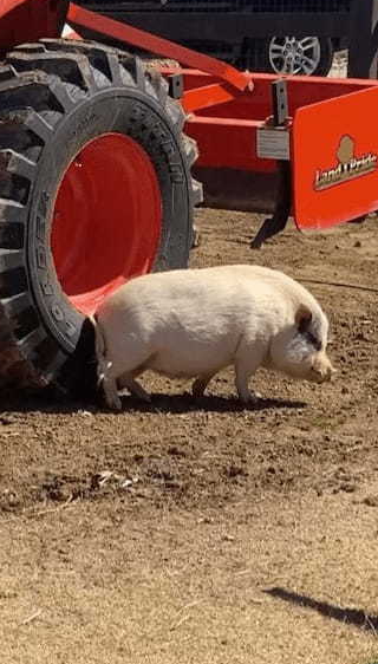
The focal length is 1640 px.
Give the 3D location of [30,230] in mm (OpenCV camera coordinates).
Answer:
(-494, -314, 5099)

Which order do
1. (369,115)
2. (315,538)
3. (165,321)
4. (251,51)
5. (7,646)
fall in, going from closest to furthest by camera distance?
(7,646) → (315,538) → (165,321) → (369,115) → (251,51)

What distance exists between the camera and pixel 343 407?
212 inches

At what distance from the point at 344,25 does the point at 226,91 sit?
3.69 metres

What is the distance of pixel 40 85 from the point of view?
5.21 meters

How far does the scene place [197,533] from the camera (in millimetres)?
4257

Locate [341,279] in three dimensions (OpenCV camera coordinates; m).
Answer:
(0.67, -0.23, 7.13)

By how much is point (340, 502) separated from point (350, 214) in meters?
2.26

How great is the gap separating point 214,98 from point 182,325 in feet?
6.69

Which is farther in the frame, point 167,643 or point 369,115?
point 369,115

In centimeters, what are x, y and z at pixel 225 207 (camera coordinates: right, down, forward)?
(15, -53, 700)

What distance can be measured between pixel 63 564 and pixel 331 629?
74 cm

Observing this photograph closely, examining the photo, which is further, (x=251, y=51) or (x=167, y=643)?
(x=251, y=51)

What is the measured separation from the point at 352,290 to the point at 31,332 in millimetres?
2143

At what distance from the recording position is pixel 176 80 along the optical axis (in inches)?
264

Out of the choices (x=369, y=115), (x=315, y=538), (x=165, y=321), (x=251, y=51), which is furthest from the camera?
(x=251, y=51)

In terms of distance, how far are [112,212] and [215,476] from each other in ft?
4.96

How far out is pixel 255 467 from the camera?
4.78m

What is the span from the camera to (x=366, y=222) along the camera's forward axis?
835cm

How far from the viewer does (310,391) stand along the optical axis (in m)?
5.59

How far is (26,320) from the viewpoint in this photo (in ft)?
16.9

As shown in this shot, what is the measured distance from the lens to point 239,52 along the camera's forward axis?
12.4 meters

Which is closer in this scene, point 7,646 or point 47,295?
point 7,646
